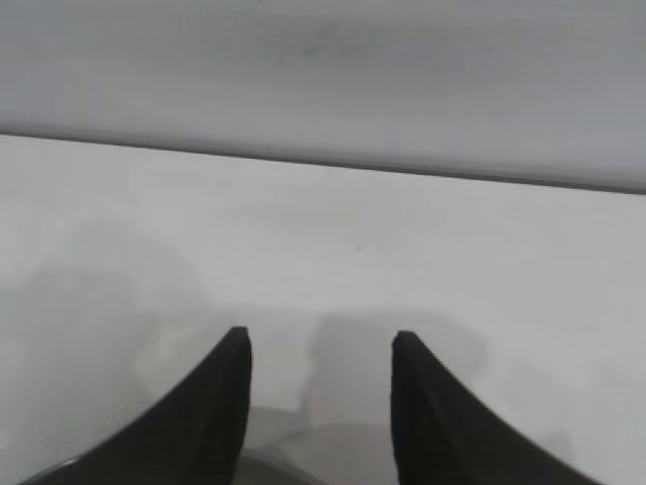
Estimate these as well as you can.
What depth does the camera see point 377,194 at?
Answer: 34.5 centimeters
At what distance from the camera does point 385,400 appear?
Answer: 27.4 centimeters
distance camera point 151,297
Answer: 31.9 centimeters
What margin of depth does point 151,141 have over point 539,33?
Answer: 15.2 centimeters
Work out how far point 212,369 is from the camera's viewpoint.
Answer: 9.7 centimeters
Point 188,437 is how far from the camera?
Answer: 7.5 centimeters
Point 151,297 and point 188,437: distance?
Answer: 25.9 centimeters
